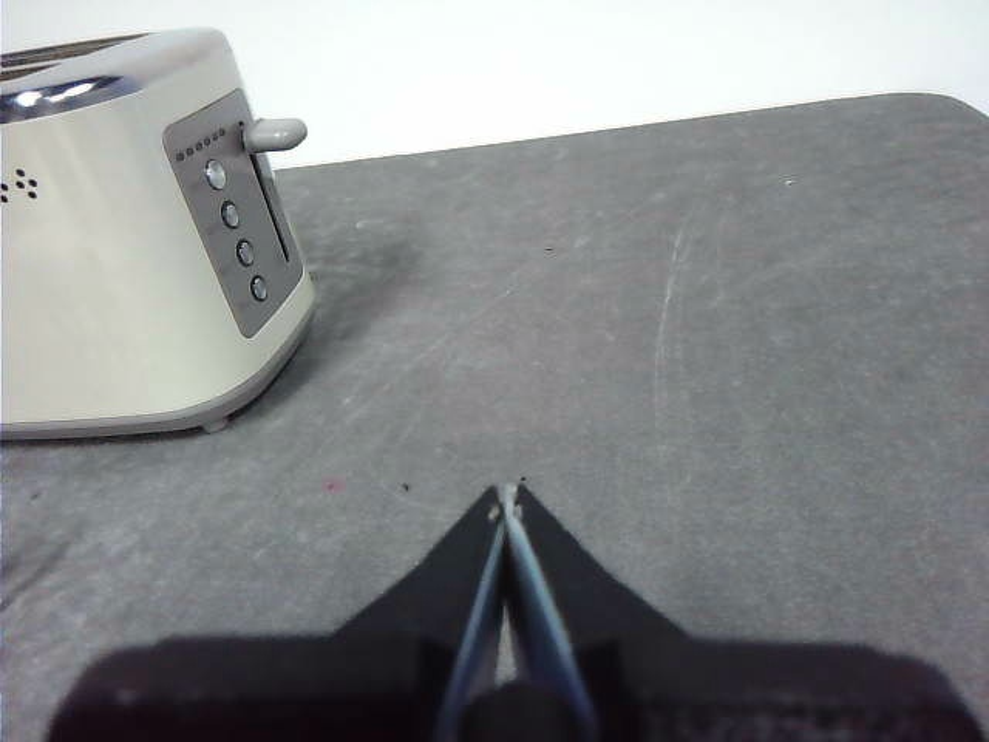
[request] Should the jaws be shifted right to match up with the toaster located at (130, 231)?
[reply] no
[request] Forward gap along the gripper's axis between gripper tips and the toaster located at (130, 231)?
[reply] Still 0.207 m.
